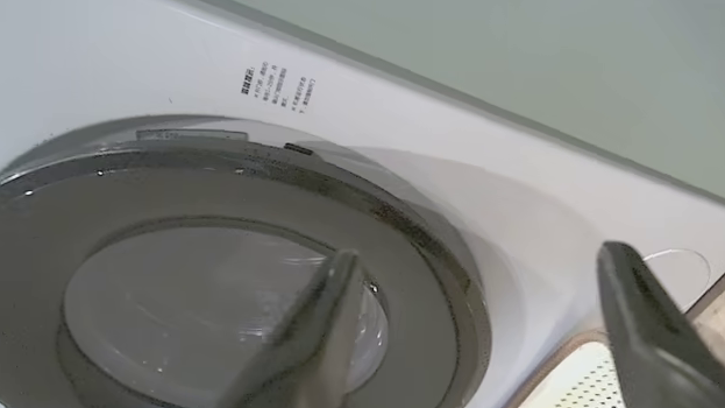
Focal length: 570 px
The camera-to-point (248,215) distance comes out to 0.468 metres.
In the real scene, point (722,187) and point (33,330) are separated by 0.637 metres, point to point.
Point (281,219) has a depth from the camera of 0.468 metres.
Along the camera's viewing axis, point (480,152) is 0.453 metres out.
